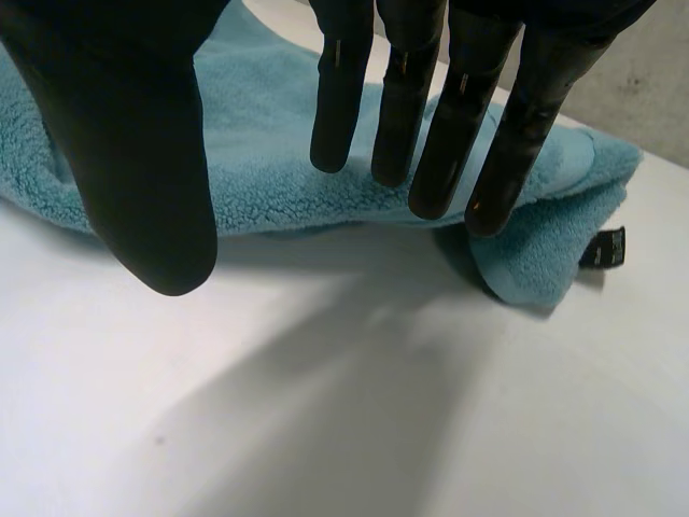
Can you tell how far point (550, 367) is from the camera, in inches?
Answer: 8.6 inches
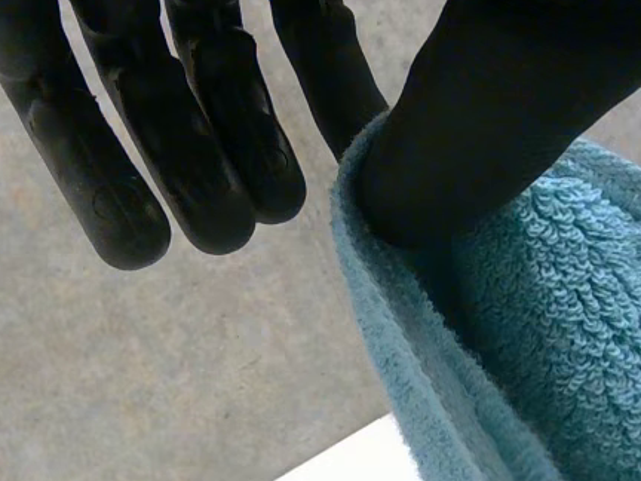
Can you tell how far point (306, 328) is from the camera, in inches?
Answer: 28.9 inches
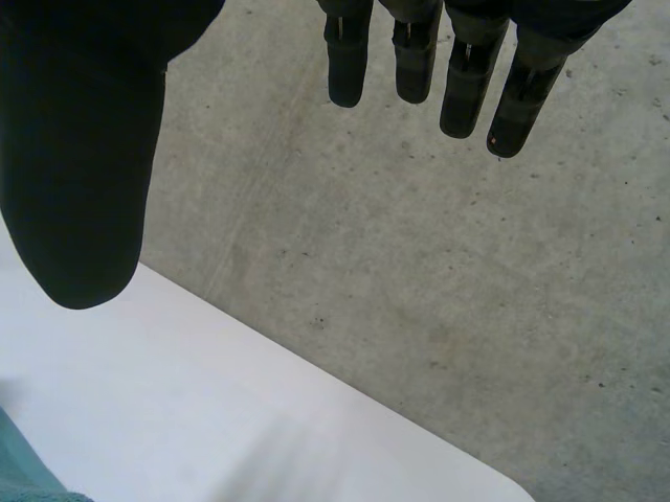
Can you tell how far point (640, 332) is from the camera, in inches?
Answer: 24.3 inches
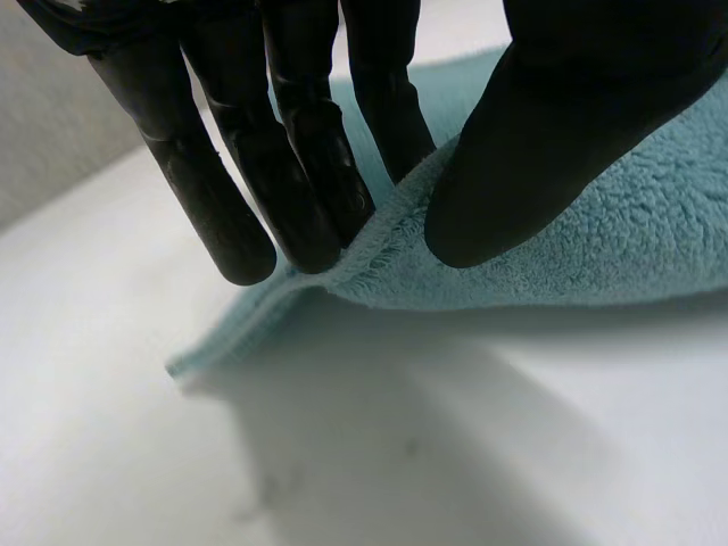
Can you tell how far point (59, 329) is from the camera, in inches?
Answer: 14.2 inches
